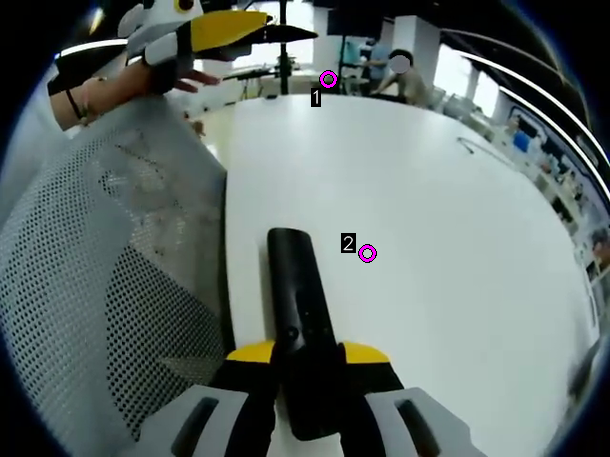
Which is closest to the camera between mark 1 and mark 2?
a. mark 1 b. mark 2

b.

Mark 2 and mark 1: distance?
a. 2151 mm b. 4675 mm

a.

